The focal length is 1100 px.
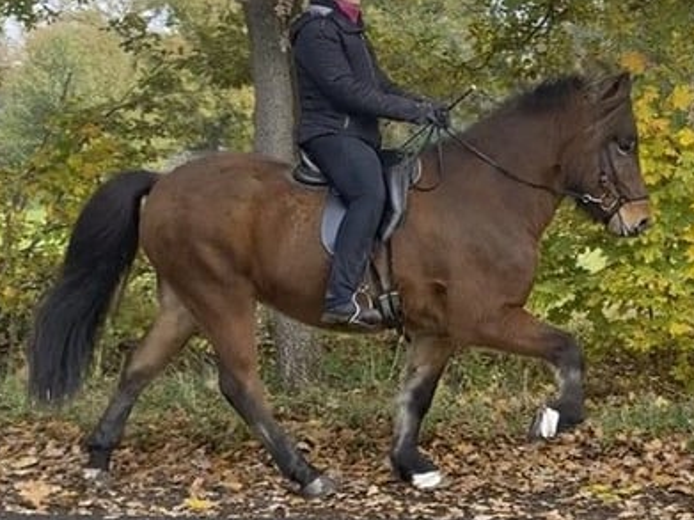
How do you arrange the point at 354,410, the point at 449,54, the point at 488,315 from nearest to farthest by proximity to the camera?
the point at 488,315 < the point at 354,410 < the point at 449,54

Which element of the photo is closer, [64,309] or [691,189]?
[64,309]

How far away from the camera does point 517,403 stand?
27.3ft

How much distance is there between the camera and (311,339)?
954 centimetres

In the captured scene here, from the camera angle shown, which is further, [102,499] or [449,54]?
[449,54]

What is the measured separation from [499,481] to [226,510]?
1602mm

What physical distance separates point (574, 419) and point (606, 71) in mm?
2168

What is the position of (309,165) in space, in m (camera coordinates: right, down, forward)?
(-0.22, -0.55, 6.51)

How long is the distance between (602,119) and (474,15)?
3703 mm

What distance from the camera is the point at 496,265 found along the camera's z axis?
6384 millimetres

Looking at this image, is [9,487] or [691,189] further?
[691,189]

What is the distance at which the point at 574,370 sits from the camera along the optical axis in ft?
19.9

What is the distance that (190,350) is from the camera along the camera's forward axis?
10071 mm

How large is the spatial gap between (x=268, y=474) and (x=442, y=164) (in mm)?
2172

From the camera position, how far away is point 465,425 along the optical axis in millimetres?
7860

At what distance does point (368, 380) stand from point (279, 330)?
2.86ft

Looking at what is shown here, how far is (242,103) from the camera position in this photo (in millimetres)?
11081

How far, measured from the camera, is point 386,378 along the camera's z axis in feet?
30.7

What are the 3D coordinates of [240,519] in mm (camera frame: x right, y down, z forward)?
(-559, 1372, 5939)

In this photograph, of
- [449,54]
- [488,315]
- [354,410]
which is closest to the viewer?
[488,315]

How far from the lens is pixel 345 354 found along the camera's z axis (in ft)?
32.2

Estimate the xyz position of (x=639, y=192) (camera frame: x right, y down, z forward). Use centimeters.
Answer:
(172, -39, 636)

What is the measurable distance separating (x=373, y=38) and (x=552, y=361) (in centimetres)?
476
